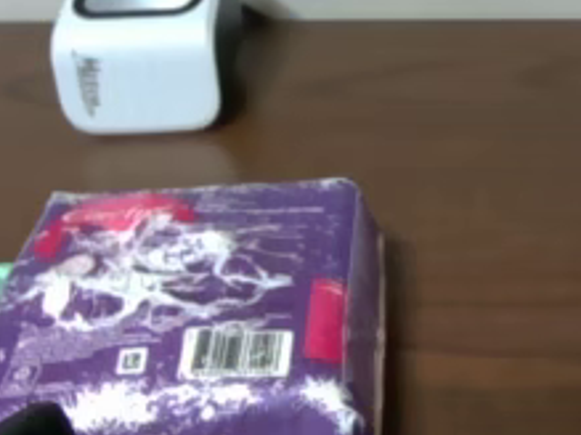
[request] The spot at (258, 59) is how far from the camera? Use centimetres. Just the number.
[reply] 57.7
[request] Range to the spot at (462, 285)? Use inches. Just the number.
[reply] 14.3
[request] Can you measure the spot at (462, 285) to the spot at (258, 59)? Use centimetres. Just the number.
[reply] 26.8
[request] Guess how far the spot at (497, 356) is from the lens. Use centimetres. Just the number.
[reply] 32.5
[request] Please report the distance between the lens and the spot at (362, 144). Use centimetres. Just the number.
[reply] 46.9
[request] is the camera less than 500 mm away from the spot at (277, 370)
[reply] Yes
